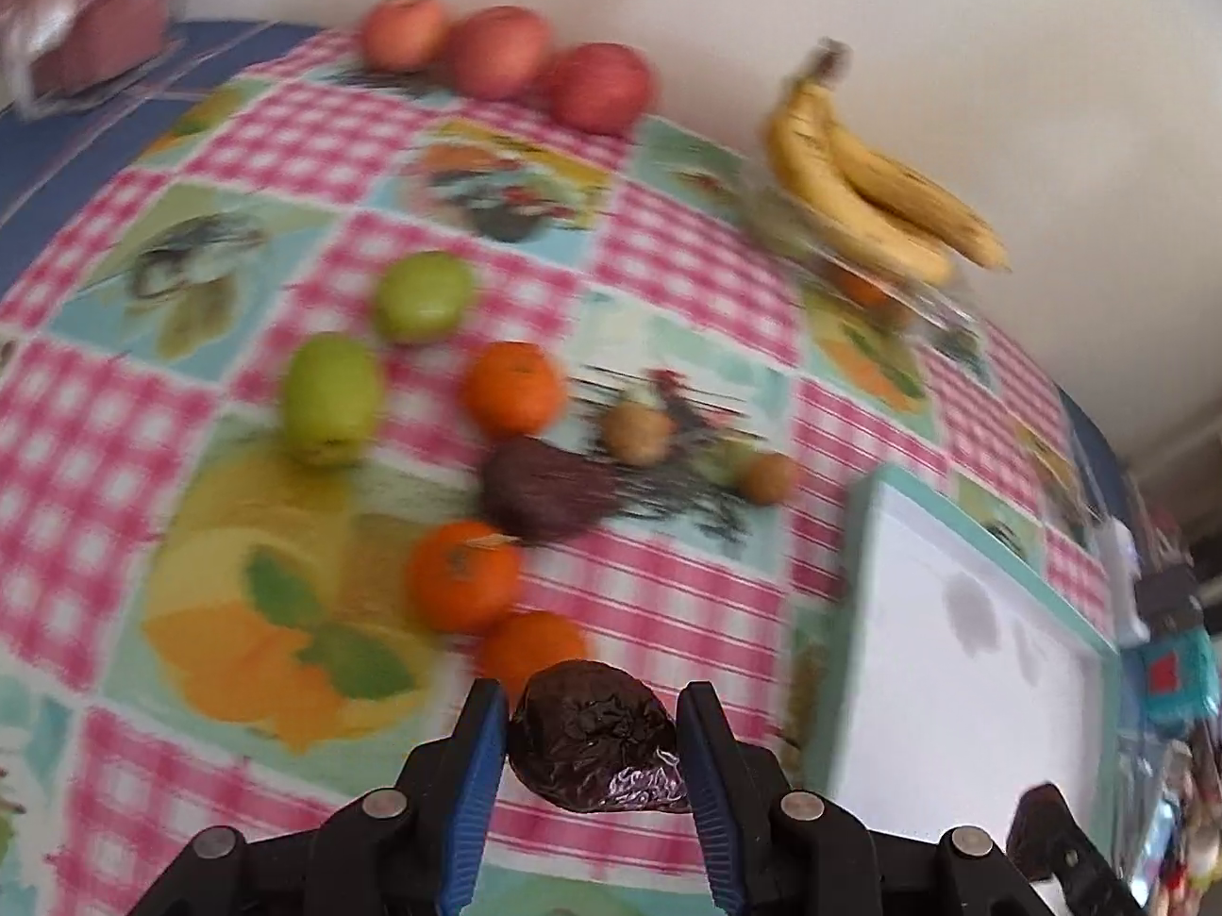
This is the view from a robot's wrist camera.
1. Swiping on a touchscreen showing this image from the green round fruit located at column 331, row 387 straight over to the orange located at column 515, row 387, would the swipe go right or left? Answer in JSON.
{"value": "right"}
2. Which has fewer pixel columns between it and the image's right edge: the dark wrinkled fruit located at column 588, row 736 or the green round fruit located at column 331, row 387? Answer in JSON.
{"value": "the dark wrinkled fruit"}
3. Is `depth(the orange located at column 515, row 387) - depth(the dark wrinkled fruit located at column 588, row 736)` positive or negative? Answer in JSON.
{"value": "positive"}
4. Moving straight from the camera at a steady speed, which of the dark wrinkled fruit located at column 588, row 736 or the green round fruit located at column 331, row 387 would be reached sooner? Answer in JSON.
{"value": "the dark wrinkled fruit"}
